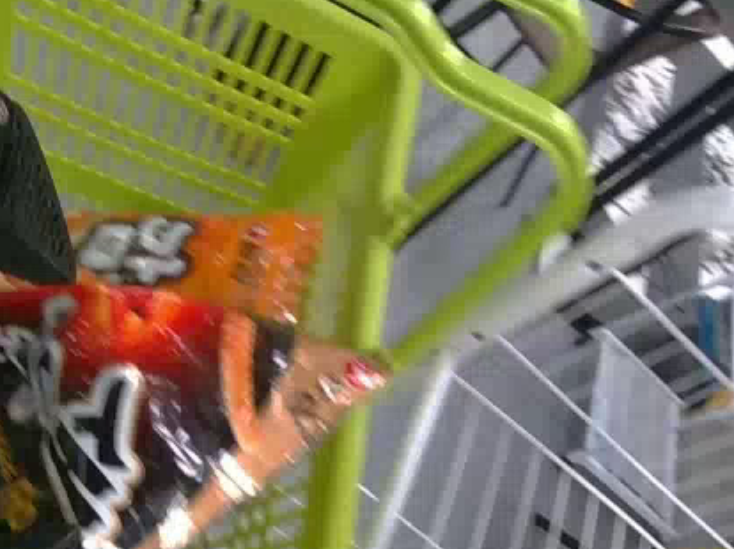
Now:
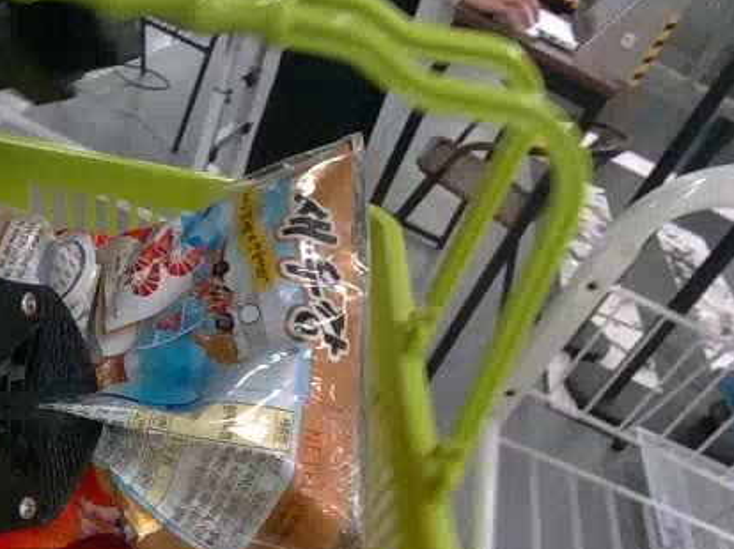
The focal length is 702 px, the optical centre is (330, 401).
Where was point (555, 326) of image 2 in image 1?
[544, 291]
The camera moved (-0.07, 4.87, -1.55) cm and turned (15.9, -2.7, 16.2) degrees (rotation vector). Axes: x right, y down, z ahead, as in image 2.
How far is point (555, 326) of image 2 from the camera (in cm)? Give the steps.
Same point in image 1: (544, 291)
Lens distortion: small
Corrected for the turn = (544, 291) rotated by (-15.9, 2.7, -16.2) degrees = (565, 424)
Disparity in y = 424 - 326 = 98 px
Pixels from centre = 424 - 401 = 23 px
Depth = (focal length · move down - pixels from centre · move ahead) / disparity = (702 · 4.87 - 23 · (-1.55)) / 98 = (3418.74 - (-35.65)) / 98 = 3454.39 / 98 = 35.2 cm
